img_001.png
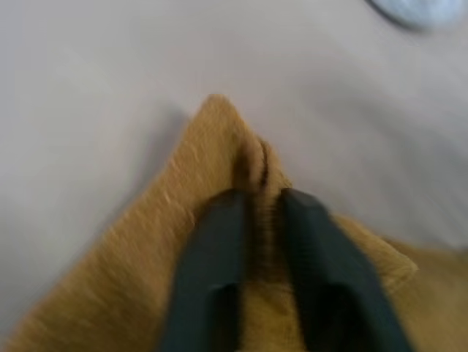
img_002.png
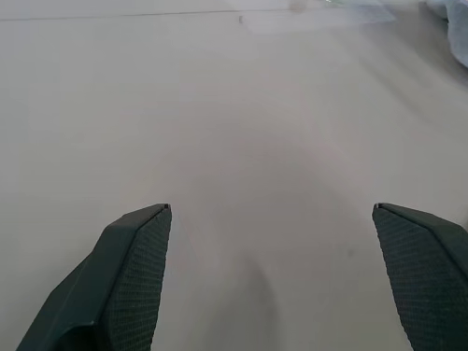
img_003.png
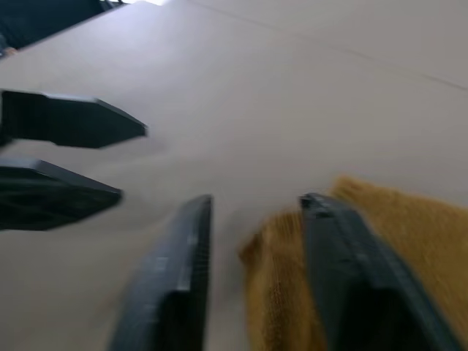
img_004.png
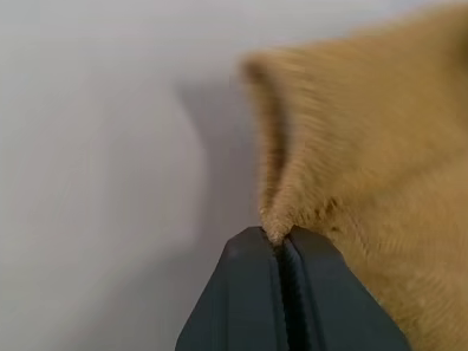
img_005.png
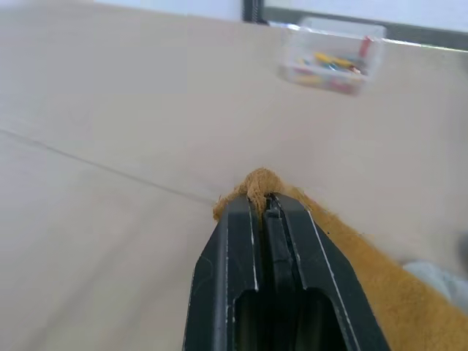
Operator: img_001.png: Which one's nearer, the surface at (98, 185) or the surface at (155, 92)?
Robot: surface at (98, 185)
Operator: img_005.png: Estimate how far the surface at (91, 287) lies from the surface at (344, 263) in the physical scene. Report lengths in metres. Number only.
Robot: 0.150
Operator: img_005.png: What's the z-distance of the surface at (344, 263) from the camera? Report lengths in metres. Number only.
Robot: 0.063
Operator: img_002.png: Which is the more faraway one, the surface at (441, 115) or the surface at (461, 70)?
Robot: surface at (461, 70)
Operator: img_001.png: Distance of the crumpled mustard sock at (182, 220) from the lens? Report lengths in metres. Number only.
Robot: 0.086
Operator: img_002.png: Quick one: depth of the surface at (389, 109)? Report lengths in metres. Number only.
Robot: 0.231
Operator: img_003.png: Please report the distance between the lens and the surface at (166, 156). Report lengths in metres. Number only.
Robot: 0.180
